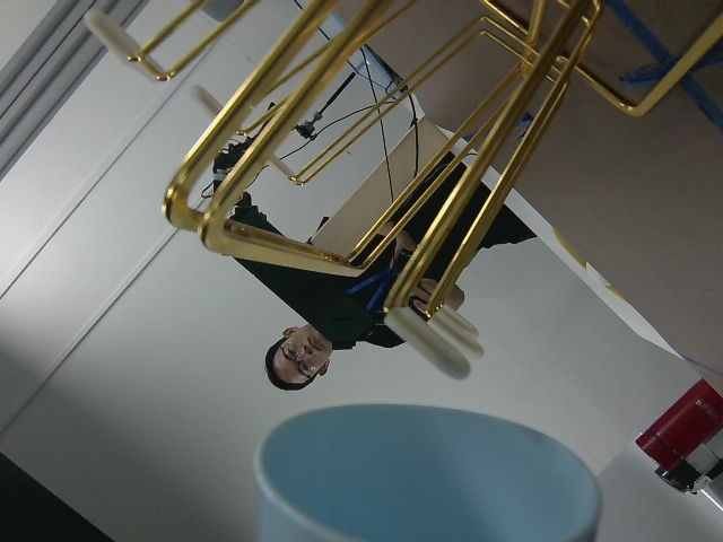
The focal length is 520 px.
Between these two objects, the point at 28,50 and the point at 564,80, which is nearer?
the point at 564,80

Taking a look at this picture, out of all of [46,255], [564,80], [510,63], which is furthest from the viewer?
[46,255]

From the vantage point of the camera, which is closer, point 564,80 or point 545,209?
point 564,80

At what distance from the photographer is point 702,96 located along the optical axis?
23.4cm

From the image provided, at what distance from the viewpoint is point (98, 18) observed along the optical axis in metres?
0.157

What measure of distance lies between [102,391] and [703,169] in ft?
9.441

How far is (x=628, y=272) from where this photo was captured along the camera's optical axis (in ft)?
1.824

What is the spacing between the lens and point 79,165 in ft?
8.086

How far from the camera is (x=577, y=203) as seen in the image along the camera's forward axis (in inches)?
19.50

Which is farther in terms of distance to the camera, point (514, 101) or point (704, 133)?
point (704, 133)

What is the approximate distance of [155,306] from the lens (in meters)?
2.588

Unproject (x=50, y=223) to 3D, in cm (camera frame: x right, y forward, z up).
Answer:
(-148.8, 250.1, 24.0)

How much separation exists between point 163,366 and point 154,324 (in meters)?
0.218

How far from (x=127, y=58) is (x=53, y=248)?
9.067ft

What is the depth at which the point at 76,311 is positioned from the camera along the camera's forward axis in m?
2.580

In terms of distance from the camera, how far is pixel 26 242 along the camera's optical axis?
251.8 centimetres

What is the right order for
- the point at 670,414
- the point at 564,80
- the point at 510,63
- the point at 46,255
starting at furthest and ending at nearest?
the point at 46,255
the point at 670,414
the point at 510,63
the point at 564,80

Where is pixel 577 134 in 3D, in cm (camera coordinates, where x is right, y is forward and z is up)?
(15.2, 36.9, 9.7)

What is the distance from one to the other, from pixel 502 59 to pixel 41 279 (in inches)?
108.32

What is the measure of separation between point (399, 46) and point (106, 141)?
232.6 cm

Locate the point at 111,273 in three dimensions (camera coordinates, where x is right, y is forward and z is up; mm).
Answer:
(-1219, 2554, -4)

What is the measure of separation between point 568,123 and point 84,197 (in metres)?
2.590

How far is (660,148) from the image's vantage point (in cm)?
29.9
